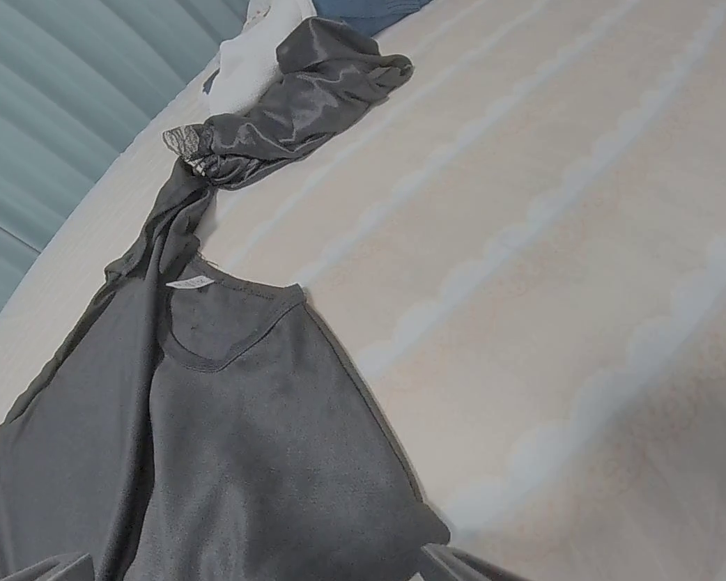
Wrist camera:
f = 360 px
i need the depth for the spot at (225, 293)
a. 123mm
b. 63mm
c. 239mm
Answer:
c
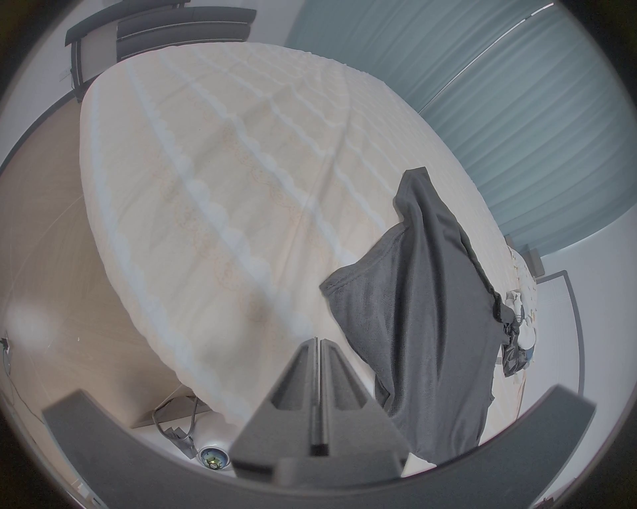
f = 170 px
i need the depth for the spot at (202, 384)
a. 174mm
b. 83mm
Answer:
b
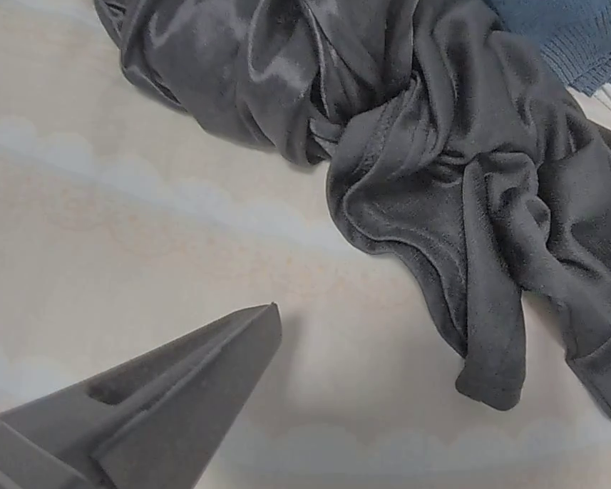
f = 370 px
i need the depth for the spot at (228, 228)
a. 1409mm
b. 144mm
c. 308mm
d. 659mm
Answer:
b
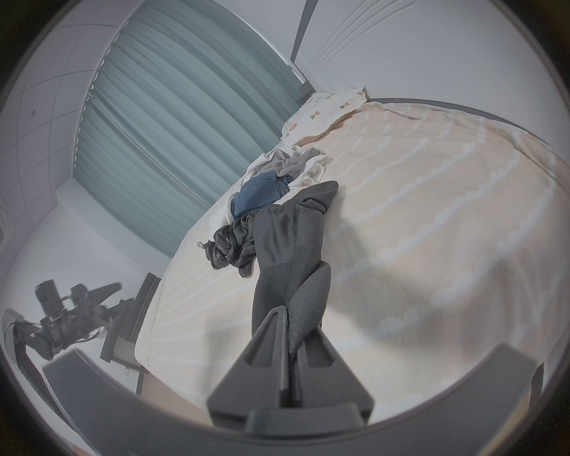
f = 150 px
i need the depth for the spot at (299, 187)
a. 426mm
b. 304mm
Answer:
a
